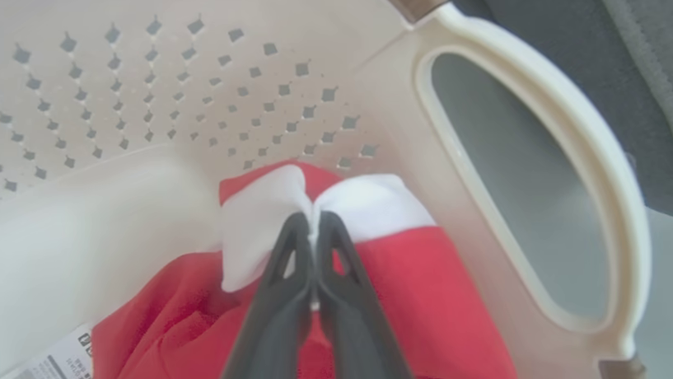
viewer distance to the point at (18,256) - 0.189 m.
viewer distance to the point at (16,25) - 0.107 m.
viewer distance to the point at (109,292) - 0.209 m.
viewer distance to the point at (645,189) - 0.240 m.
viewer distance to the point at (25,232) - 0.193 m.
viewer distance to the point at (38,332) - 0.189 m.
